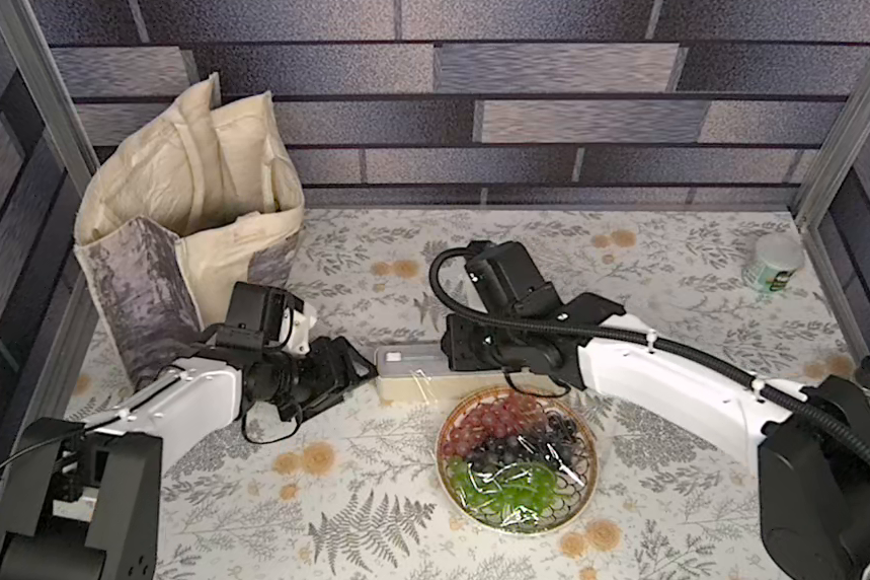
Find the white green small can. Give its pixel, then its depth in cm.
(779, 255), 108.6 cm
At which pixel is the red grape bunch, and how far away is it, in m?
(485, 420), 0.931 m
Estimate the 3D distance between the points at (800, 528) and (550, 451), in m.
0.42
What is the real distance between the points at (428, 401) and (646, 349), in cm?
40.3
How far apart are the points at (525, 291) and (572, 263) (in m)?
0.48
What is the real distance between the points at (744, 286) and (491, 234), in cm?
40.0
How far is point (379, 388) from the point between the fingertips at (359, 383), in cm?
6.2
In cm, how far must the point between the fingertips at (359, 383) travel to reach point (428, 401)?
9.4
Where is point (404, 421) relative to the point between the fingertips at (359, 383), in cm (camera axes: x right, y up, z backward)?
5.7, -5.8, -5.1
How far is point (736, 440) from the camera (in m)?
0.53
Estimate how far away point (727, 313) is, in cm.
110.4
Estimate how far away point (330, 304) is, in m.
1.12
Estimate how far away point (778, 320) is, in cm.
109.9
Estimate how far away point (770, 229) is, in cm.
121.3
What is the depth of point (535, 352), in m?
0.67
